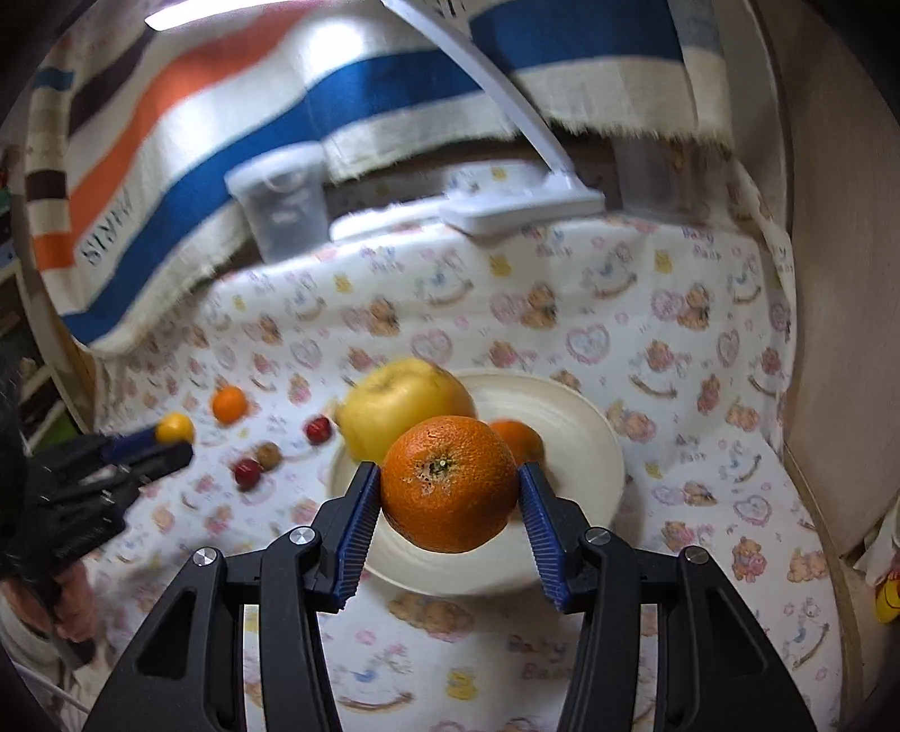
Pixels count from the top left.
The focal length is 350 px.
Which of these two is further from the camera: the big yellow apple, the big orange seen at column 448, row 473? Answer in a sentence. Comparing the big yellow apple with the big orange seen at column 448, row 473, the object at greater depth is the big yellow apple.
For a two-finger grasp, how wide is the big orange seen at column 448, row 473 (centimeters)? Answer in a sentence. Side to side, the width of the big orange seen at column 448, row 473 is about 4.5 cm.
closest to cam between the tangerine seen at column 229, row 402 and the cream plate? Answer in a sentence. Of the tangerine seen at column 229, row 402 and the cream plate, the shallower in depth is the cream plate.
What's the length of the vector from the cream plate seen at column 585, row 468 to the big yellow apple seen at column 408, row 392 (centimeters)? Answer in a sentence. In the real scene, the cream plate seen at column 585, row 468 and the big yellow apple seen at column 408, row 392 are separated by 12.6 cm, point to point.
